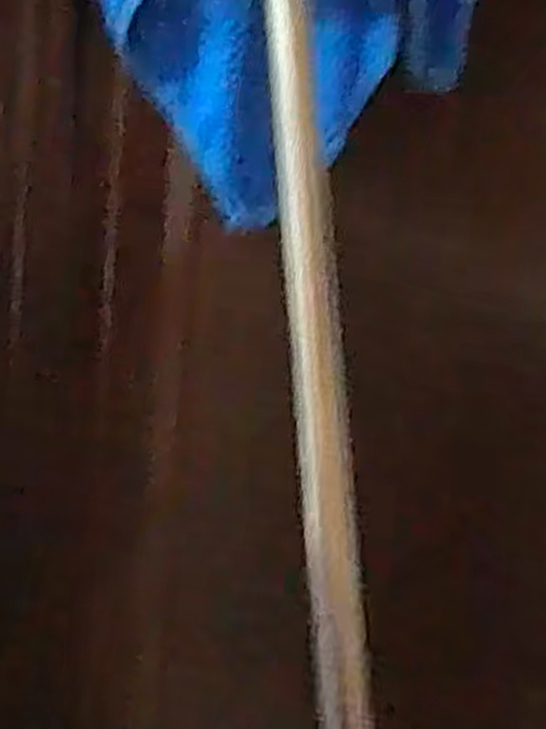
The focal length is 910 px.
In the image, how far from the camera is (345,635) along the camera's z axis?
1.188ft

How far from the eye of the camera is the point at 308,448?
35.5 centimetres

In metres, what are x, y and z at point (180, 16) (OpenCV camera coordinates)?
(-0.042, -0.157, 0.386)

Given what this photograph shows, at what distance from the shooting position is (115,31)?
378 millimetres

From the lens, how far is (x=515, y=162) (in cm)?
79.9

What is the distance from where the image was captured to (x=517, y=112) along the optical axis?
778 millimetres

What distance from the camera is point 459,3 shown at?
0.399 meters

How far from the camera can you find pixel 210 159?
42.0 centimetres

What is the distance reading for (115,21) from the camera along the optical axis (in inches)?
14.78

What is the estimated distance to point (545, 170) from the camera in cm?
78.2
